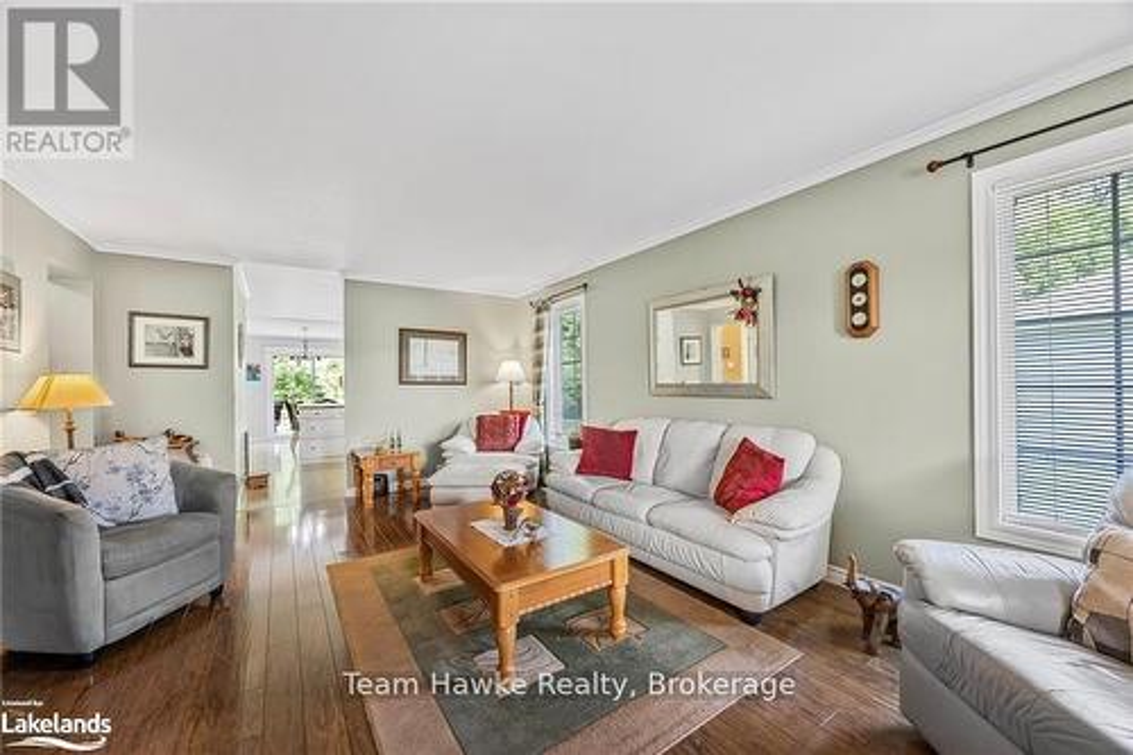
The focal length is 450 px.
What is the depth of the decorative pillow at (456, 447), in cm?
474.6
